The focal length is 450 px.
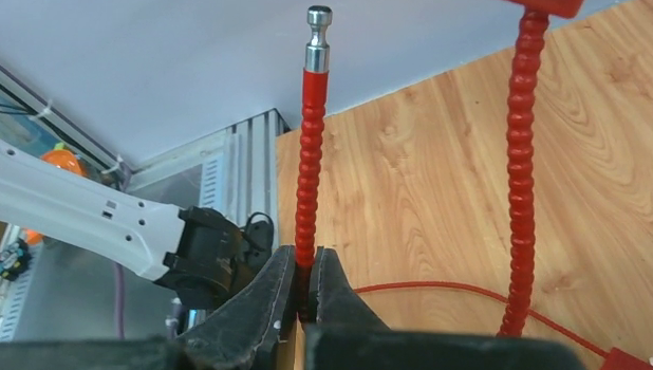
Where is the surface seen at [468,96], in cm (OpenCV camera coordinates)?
(17.9, -11.1, 57.8)

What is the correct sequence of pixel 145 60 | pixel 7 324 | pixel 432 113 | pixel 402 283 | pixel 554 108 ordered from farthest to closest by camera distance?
1. pixel 7 324
2. pixel 145 60
3. pixel 432 113
4. pixel 554 108
5. pixel 402 283

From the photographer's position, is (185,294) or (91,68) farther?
(91,68)

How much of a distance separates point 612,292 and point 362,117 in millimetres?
364

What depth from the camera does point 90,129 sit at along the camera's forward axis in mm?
724

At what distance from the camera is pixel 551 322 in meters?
0.388

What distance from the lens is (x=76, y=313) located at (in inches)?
25.47

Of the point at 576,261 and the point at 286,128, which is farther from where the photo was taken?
the point at 286,128

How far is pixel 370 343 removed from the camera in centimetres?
3.3

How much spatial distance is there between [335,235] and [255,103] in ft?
0.922

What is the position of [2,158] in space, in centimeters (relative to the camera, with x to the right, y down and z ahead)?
(-25.7, -2.1, 35.4)

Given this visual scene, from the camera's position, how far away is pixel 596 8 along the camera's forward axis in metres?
0.594

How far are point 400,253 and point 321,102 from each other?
411mm

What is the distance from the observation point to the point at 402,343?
3.3 cm

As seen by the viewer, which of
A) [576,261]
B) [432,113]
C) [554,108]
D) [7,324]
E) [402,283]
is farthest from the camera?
[7,324]

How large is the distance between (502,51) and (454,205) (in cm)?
23.5

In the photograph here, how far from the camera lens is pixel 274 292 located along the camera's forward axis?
101 millimetres

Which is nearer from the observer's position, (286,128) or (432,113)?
(432,113)

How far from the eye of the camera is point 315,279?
0.111 metres

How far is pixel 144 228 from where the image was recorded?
40.3 centimetres

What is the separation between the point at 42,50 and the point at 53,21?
0.173ft

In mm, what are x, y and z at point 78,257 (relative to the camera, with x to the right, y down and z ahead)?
(-399, 117, 716)

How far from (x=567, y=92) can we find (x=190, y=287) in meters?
0.462
